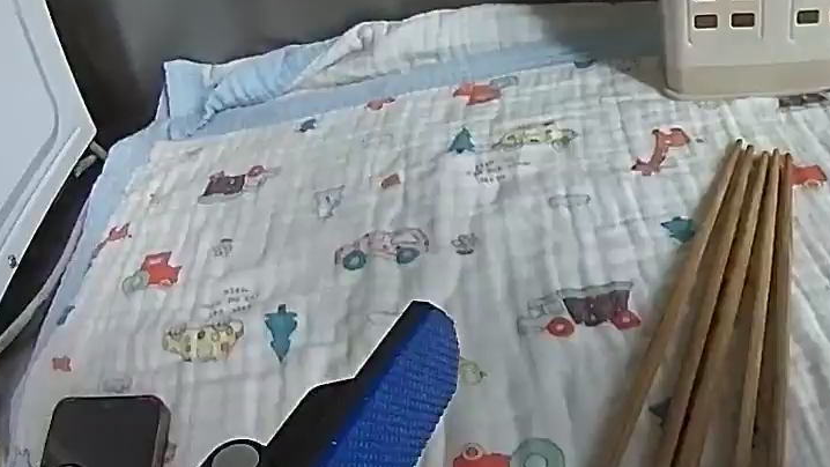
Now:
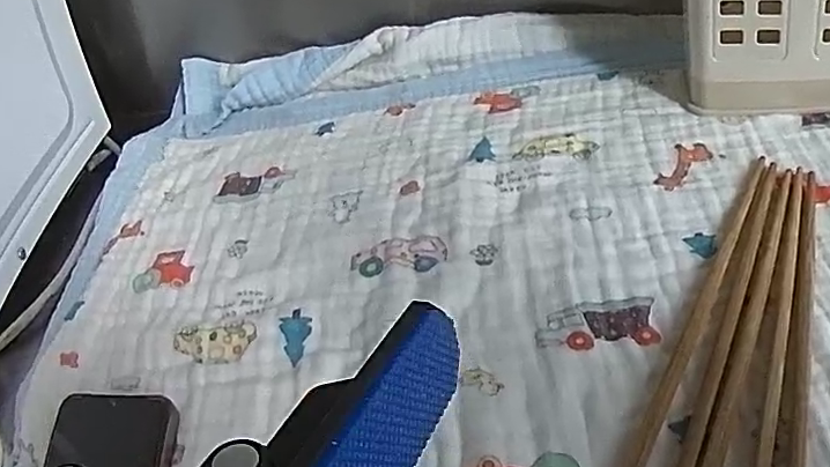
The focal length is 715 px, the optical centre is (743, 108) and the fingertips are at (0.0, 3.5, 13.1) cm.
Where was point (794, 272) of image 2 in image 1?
[772, 254]
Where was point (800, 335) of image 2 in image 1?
[778, 317]
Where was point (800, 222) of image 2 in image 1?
[777, 204]
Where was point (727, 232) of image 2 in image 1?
[705, 216]
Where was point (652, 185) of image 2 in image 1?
[630, 171]
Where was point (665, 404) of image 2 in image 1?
[645, 387]
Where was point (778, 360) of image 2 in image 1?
[757, 342]
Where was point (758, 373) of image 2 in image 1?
[737, 356]
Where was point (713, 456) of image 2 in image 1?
[694, 438]
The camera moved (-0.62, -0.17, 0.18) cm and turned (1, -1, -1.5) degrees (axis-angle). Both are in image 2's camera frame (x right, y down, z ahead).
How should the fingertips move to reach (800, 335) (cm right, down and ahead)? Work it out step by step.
Same point in image 1: (778, 317)
Lens distortion: small
With the camera's turn undone = (778, 317) rotated by (-1, 1, 1.5) degrees = (785, 332)
Shift in x = 785 − 800 = -15 px
Pixels from centre = 785 − 743 = 42 px
Depth = (focal length × move right − pixels from centre × move ahead) / shift = (715 × (-0.62) − 42 × 0.18) / (-15) = (-443.3 − 7.56) / (-15) = -450.86 / (-15) = 30.1 cm
Right of the camera ≈ 2.5 cm
Down from the camera ≈ 9.9 cm
Offset = (right, down, depth) − fingertips = (2.5, 9.9, 30.1) − (0.0, 3.5, 13.1) = (2.5, 6.4, 17.0) cm
Between the fingers? no
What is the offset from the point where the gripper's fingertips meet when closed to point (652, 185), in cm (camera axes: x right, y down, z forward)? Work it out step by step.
Same point in image 1: (630, 171)
Lens distortion: small
With the camera's turn undone = (630, 171) rotated by (-1, 1, 1.5) degrees = (641, 181)
Shift in x = 641 − 652 = -11 px
Pixels from centre = 641 − 743 = -102 px
Depth = (focal length × move right − pixels from centre × move ahead) / shift = (715 × (-0.62) − (-102) × 0.18) / (-11) = (-443.3 − (-18.36)) / (-11) = -424.94 / (-11) = 38.6 cm
Right of the camera = (x − centre x) × depth / focal length = (652 − 743) × 38.6 / 715 = -4.9 cm
Down from the camera = (y − centre y) × depth / focal length = (185 − 108) × 38.6 / 715 = 4.2 cm
Offset = (right, down, depth) − fingertips = (-4.9, 4.2, 38.6) − (0.0, 3.5, 13.1) = (-4.9, 0.7, 25.5) cm
Between the fingers? no
